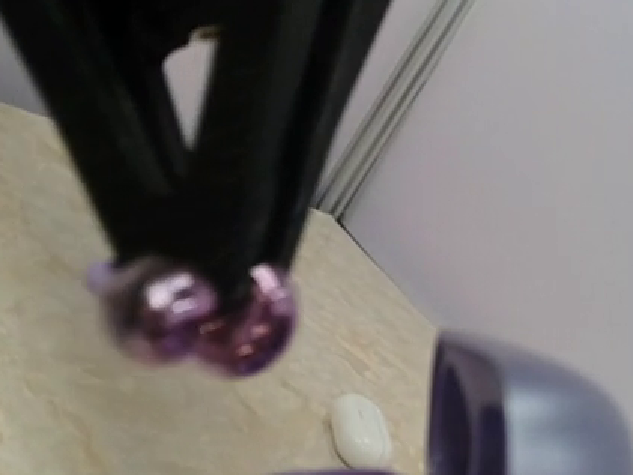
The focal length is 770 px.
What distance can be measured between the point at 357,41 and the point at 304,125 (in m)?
0.020

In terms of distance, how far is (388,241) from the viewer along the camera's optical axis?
96.3cm

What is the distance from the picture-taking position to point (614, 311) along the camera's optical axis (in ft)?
2.349

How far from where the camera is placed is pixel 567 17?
836mm

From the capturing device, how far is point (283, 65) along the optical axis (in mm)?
106

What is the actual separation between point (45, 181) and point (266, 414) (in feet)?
0.902

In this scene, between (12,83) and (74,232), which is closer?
(74,232)

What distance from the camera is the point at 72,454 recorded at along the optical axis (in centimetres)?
35.0

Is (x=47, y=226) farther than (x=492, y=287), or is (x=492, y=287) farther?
(x=492, y=287)

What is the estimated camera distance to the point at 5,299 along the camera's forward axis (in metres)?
0.430

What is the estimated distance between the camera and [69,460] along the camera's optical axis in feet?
1.130

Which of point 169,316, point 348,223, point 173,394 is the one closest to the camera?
point 169,316

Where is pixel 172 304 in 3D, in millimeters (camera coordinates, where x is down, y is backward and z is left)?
(8, -94, 18)

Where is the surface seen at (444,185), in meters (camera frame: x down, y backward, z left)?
(-0.062, -0.915, -0.154)

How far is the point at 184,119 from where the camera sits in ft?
2.855

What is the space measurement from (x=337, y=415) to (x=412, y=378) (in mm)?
179

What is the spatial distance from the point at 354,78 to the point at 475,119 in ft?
2.631

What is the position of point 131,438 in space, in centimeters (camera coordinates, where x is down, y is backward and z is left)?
(10.4, -38.6, 9.6)

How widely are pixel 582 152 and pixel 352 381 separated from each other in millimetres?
378

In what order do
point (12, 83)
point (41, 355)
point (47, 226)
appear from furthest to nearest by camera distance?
1. point (12, 83)
2. point (47, 226)
3. point (41, 355)

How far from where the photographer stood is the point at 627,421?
0.677m

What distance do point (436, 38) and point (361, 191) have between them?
0.735 feet

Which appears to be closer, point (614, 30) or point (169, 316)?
point (169, 316)
